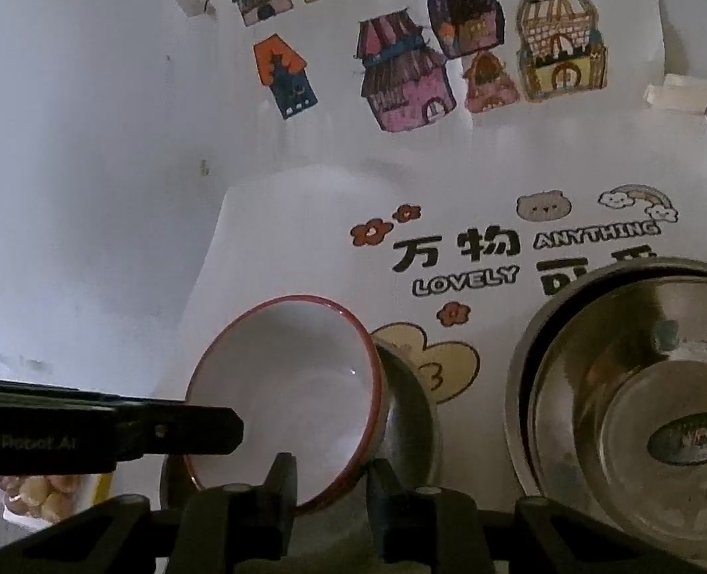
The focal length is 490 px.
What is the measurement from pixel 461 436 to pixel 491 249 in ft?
0.437

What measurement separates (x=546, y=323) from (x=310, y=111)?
305 mm

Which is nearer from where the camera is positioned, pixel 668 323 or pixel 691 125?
pixel 668 323

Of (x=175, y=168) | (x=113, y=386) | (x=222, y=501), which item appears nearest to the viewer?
(x=222, y=501)

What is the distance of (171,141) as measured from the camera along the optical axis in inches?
17.95

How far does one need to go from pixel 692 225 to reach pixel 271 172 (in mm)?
369

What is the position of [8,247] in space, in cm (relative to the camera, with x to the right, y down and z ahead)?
(-47.0, -7.0, 55.8)

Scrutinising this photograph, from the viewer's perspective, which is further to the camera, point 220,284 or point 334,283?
point 220,284

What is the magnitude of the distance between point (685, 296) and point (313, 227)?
272mm

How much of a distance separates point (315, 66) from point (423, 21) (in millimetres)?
100

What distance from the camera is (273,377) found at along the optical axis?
0.607 feet

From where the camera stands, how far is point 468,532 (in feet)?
0.247

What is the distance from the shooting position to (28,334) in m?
0.695

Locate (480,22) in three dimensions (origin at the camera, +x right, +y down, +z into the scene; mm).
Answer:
(106, -222, 358)

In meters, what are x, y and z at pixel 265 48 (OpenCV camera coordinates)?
(-0.073, -0.209, 0.388)

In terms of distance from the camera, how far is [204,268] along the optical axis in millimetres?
401

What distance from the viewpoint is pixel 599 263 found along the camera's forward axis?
271 millimetres

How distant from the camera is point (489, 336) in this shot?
10.30 inches

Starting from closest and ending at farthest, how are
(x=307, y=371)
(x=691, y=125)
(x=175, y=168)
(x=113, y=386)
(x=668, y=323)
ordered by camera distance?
(x=307, y=371), (x=668, y=323), (x=691, y=125), (x=175, y=168), (x=113, y=386)

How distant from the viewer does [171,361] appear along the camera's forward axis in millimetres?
331

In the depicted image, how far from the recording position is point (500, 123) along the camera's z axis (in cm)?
41.2

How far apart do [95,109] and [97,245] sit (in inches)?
7.48

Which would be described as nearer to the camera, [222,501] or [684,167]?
[222,501]
